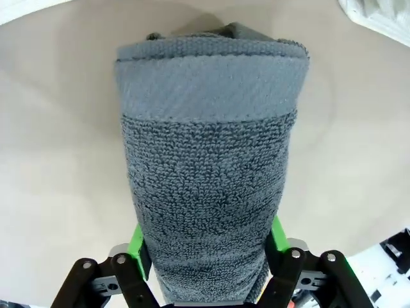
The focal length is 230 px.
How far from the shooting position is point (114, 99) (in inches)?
5.27

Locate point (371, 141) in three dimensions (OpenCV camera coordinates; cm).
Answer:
(17.3, -1.6, 19.8)

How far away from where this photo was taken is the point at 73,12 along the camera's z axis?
10.5 cm

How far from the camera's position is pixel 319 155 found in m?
0.186

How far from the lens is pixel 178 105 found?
0.241 ft

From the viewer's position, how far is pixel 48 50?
0.361ft

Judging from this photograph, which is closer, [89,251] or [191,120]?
[191,120]

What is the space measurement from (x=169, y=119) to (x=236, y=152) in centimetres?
2.7

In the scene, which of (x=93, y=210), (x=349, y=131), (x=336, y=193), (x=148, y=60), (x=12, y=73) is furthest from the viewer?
(x=336, y=193)

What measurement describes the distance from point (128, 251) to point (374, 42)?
245 mm

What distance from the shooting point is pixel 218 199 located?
0.089 metres

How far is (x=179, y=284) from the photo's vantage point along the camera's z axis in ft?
0.374

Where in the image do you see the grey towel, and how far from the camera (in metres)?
(205,192), 0.087 metres

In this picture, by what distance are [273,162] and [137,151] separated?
54 mm

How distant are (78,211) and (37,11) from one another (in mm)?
148

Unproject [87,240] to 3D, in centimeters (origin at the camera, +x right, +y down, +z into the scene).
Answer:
(-10.0, 7.1, 17.4)

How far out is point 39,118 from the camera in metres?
0.126

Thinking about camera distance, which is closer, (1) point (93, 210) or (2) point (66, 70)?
(2) point (66, 70)
